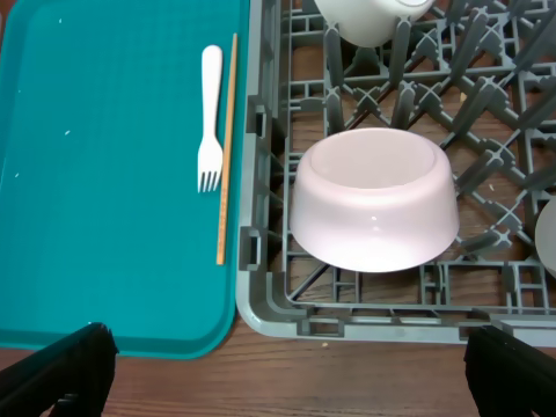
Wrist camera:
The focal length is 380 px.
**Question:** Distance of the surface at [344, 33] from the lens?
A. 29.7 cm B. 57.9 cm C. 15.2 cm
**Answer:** A

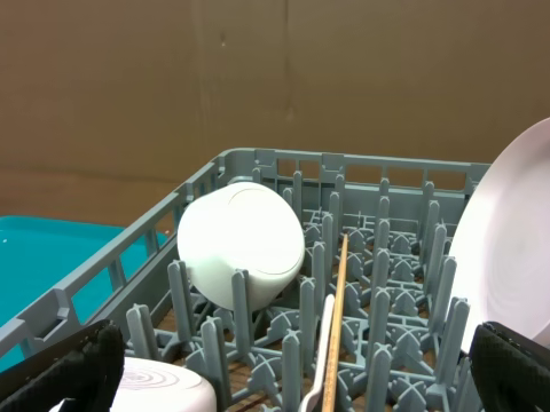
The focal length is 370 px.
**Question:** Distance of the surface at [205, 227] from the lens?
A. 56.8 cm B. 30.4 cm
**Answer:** B

